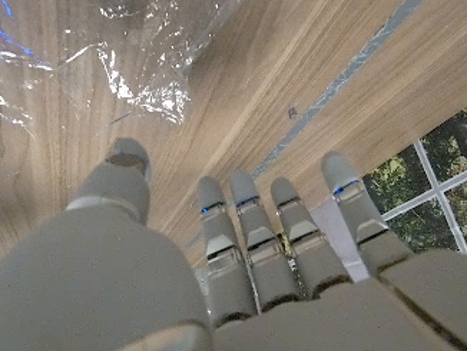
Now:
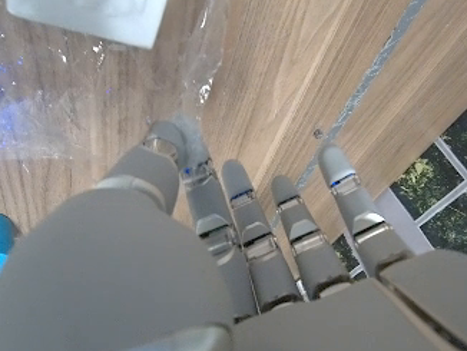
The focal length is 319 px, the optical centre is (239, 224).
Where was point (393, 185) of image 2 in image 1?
[365, 177]
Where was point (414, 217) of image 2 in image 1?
[380, 213]
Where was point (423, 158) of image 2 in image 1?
[399, 157]
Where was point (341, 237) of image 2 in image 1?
hidden
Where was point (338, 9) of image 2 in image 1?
out of view
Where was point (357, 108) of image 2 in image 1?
[338, 94]
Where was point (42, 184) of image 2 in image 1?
out of view
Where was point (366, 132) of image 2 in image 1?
[344, 120]
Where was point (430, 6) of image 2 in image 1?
[432, 1]
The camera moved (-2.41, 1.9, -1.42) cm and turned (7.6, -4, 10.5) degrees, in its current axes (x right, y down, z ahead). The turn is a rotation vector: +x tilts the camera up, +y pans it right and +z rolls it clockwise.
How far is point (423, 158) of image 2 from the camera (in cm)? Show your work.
Same point in image 1: (399, 157)
Lens distortion: small, but non-square pixels can throw off triangulation
Depth ≈ 54.3 cm
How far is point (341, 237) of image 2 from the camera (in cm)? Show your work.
Same point in image 1: hidden, so can't triangulate
Depth ≈ 71.9 cm
